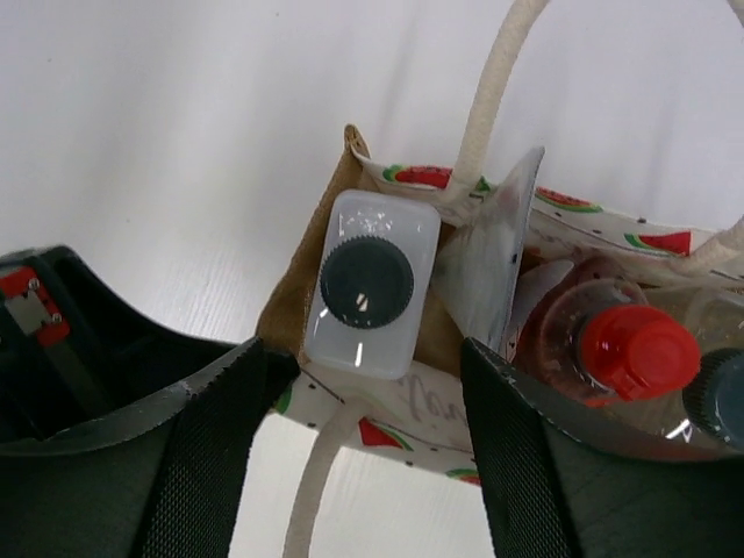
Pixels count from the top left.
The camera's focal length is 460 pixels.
If you want to line up with the red bottle, is it a left or a right move?
=> right
